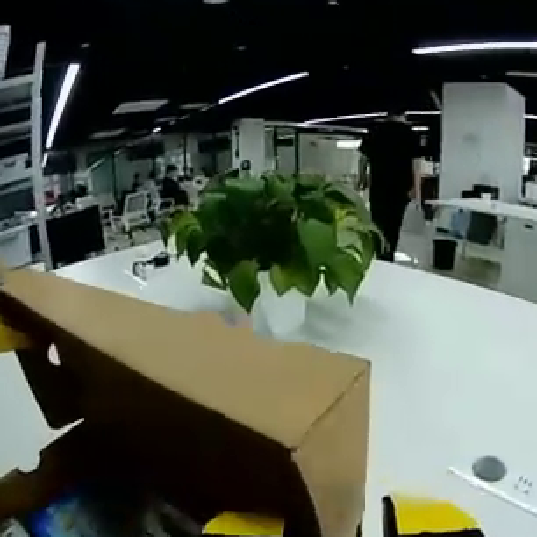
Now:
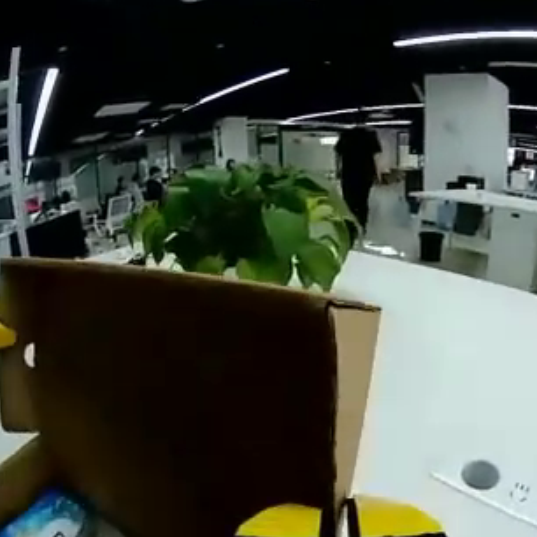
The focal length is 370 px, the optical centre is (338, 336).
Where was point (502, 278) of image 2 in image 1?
[514, 288]
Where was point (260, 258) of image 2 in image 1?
[291, 264]
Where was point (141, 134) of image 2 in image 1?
[158, 131]
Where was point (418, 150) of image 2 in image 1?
[434, 157]
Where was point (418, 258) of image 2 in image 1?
[431, 266]
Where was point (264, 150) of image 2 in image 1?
[280, 151]
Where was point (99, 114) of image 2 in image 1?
[117, 111]
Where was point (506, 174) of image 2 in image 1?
[521, 184]
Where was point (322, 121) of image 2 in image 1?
[338, 125]
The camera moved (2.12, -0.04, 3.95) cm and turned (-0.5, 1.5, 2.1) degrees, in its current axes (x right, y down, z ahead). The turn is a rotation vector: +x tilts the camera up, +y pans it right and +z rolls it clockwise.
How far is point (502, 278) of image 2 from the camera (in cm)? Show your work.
Same point in image 1: (514, 288)
Lens distortion: too large to triangulate
Estimated depth ≈ 278.4 cm
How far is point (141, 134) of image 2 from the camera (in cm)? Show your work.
Same point in image 1: (158, 131)
Lens distortion: too large to triangulate
Estimated depth ≈ 482.1 cm
